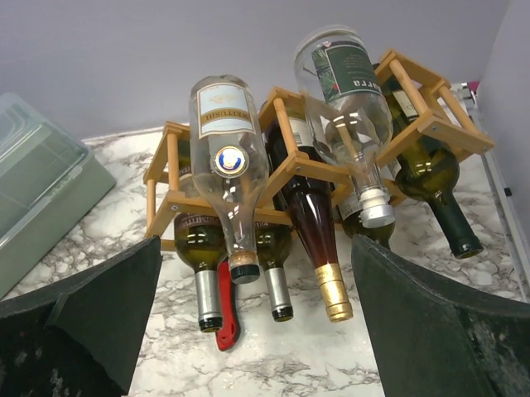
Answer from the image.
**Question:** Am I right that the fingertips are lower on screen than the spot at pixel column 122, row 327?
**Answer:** nope

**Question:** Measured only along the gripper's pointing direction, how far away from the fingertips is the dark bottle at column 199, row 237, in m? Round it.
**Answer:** ~0.15 meters

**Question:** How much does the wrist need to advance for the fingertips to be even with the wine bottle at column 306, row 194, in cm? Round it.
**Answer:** ~19 centimeters

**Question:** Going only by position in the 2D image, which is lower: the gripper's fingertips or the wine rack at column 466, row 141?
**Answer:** the gripper's fingertips

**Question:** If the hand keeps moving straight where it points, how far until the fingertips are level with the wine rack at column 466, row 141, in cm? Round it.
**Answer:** ~21 centimeters

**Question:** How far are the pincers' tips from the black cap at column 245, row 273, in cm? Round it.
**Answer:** ~16 centimeters

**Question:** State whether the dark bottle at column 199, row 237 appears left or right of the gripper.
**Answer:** left

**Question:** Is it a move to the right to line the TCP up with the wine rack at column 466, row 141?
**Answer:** yep

